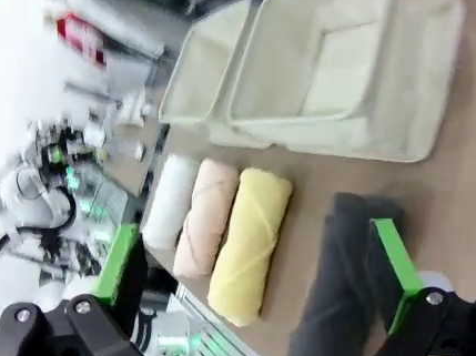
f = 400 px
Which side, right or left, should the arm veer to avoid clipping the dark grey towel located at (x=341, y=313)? Left.
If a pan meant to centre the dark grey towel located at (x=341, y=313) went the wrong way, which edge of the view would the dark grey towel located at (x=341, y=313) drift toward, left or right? Right.
